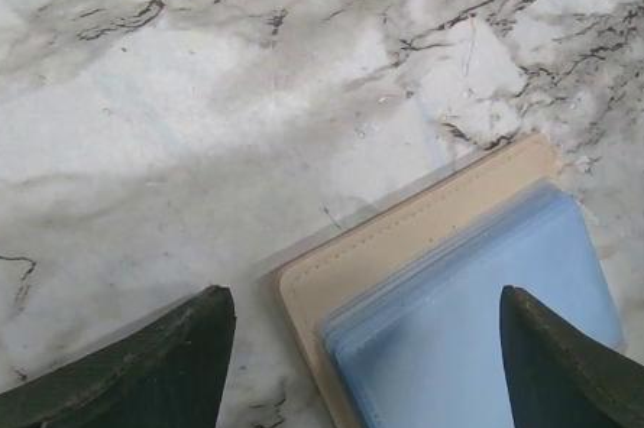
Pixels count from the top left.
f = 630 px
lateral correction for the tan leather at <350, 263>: Left by 4mm
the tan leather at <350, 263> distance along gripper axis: 20mm
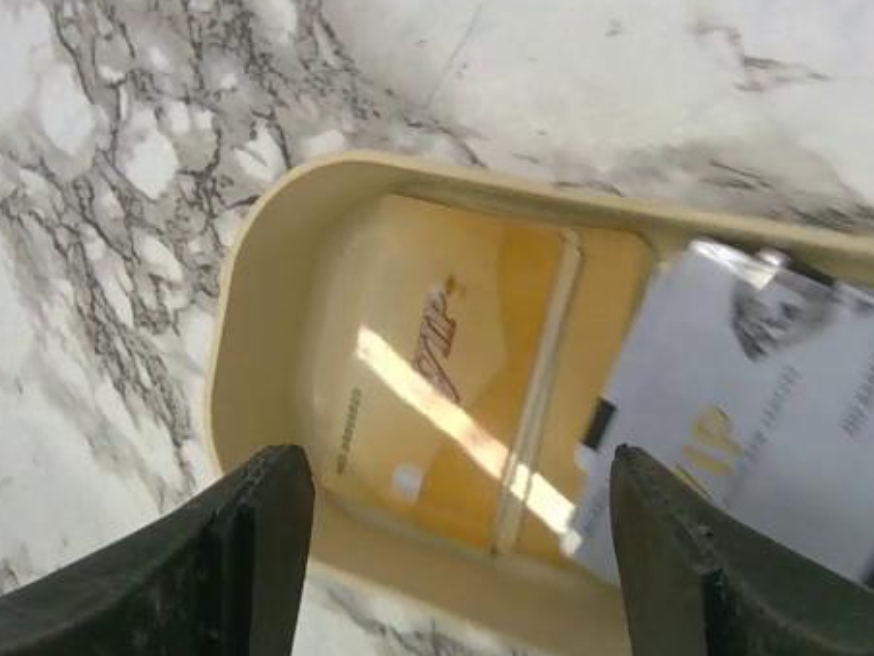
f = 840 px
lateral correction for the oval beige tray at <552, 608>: Right by 21mm
